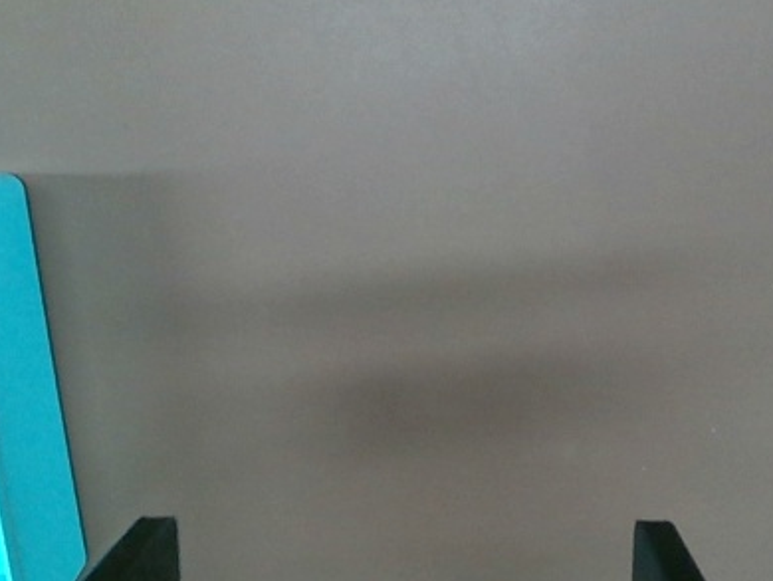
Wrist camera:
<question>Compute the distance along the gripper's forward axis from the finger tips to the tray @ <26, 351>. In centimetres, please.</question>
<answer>34.7 cm</answer>
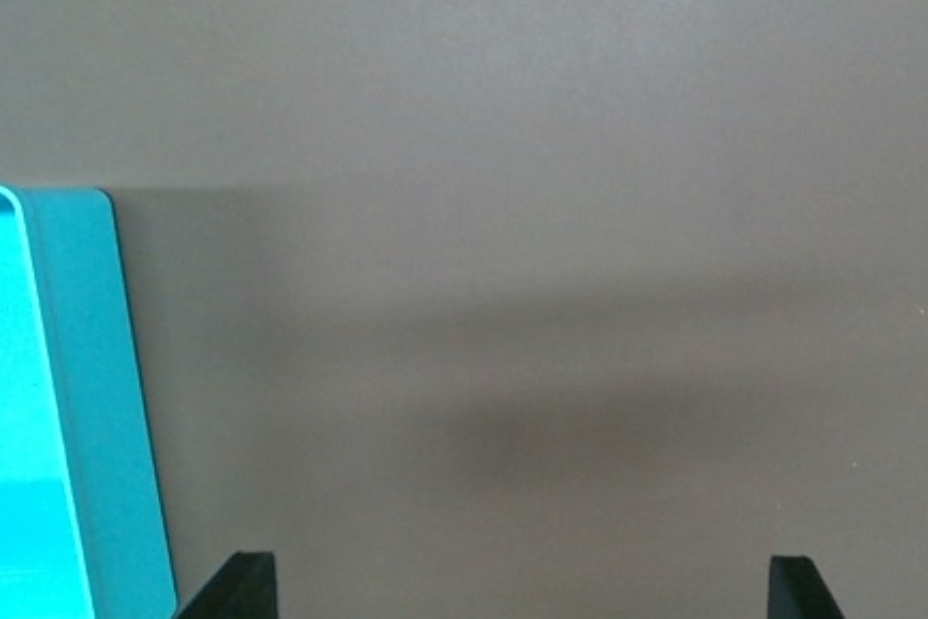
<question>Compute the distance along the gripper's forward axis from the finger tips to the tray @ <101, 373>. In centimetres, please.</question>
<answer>33.5 cm</answer>
